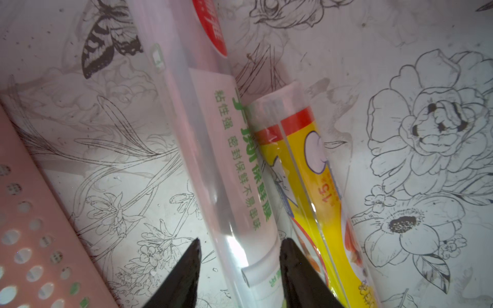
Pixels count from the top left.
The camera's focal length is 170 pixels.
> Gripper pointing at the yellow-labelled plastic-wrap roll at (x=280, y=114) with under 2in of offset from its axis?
no
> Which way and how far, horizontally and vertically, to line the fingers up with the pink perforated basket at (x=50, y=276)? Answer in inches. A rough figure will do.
left by 6in, down by 2in
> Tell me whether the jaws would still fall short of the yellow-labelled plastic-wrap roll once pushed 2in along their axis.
no
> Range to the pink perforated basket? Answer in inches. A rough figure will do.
5in
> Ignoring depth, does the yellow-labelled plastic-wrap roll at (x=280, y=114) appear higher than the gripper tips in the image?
yes
